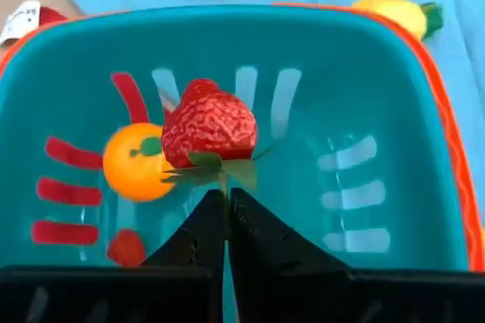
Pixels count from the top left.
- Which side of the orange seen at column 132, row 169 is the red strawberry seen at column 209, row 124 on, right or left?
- right
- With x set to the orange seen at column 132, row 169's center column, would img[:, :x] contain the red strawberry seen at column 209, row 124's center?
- no
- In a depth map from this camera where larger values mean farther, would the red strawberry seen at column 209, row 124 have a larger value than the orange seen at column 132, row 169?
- no
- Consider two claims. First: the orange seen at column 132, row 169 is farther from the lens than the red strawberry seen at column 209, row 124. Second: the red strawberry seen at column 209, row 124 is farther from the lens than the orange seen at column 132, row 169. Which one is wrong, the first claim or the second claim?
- the second claim
